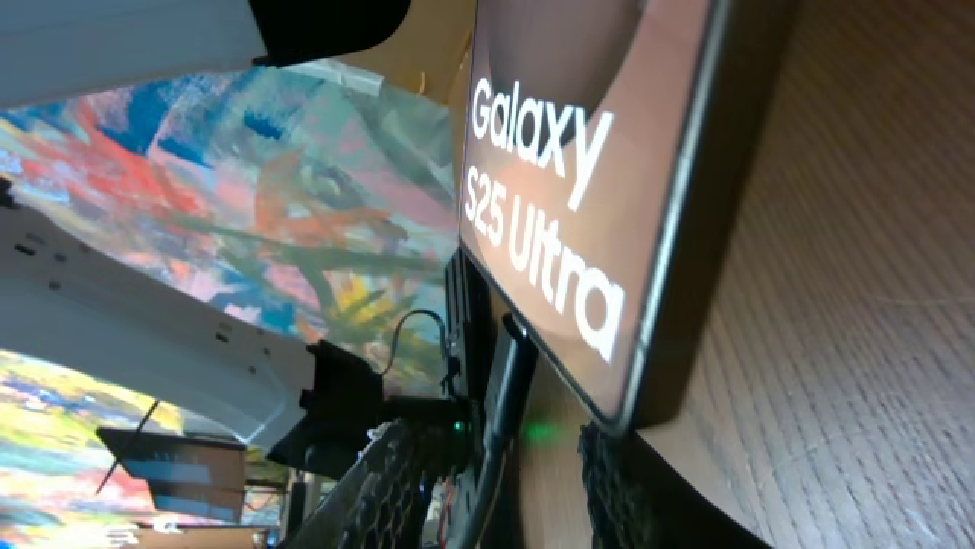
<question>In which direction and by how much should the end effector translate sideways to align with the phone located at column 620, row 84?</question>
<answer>Just about 0.6in right.</answer>
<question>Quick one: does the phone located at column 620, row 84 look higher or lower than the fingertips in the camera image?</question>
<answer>In the camera image, the phone located at column 620, row 84 appears higher than the fingertips.</answer>
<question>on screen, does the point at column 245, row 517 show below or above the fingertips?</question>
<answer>The point at column 245, row 517 appears below the fingertips in the picture.</answer>
